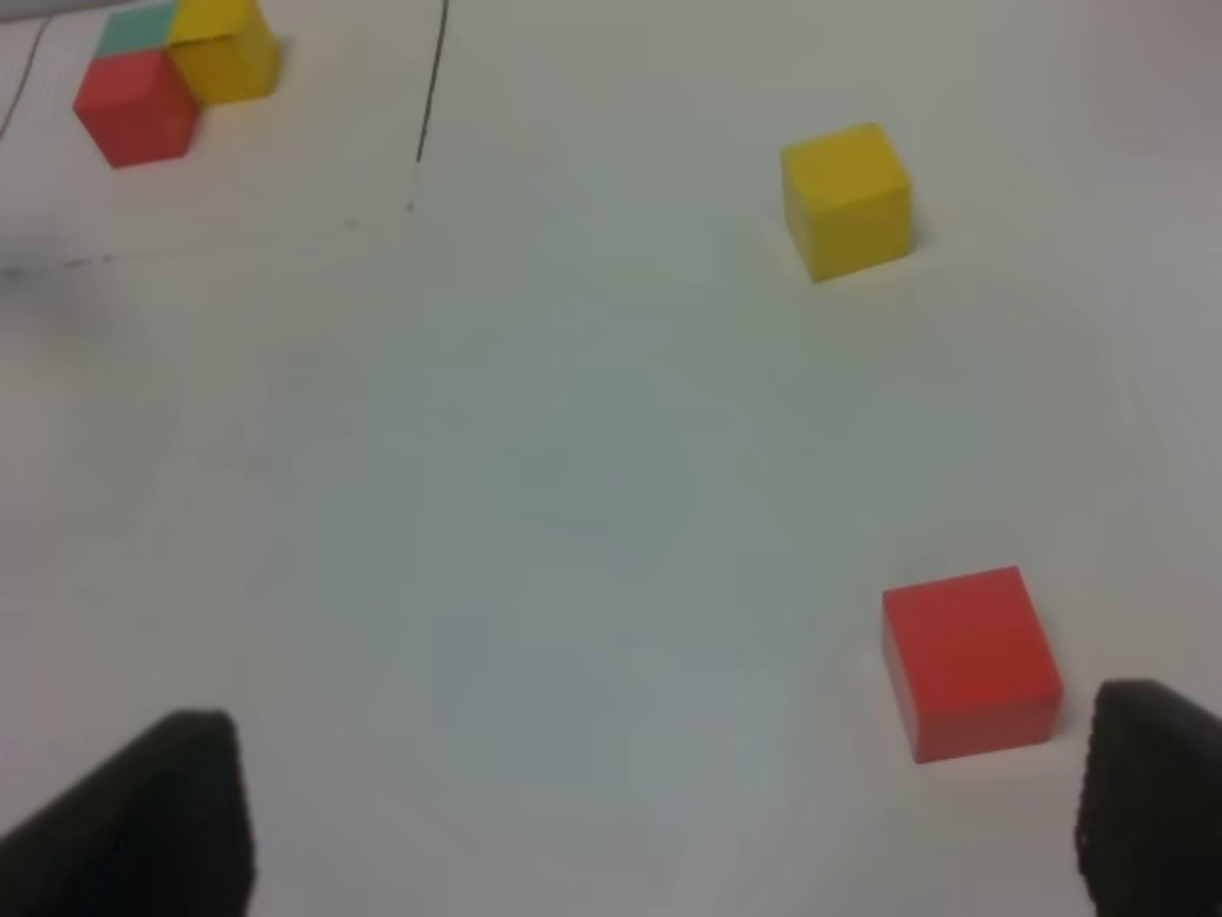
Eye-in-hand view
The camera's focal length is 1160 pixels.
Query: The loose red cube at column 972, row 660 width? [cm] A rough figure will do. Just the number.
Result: 4
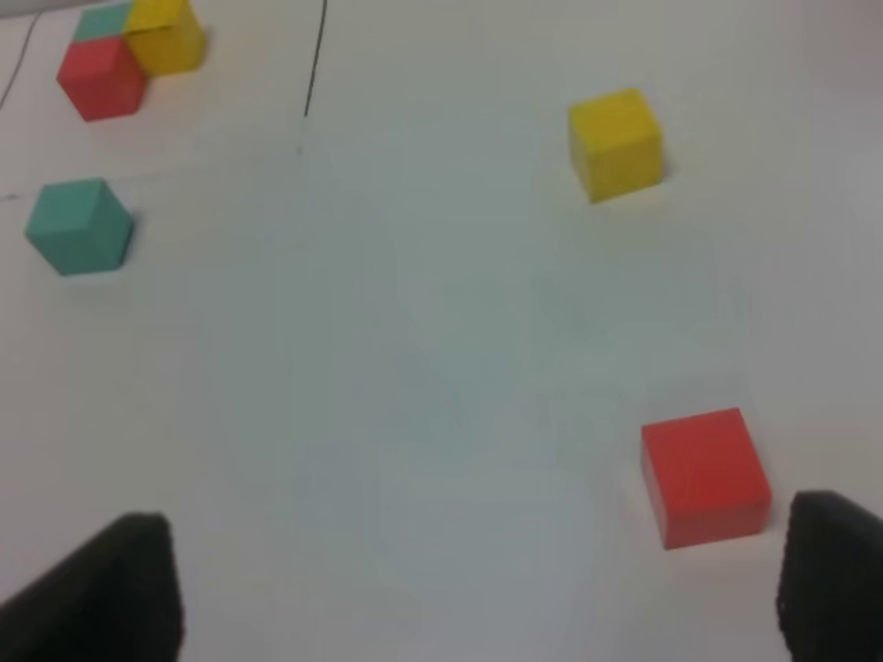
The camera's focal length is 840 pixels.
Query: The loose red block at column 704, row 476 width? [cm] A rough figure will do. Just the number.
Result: 4
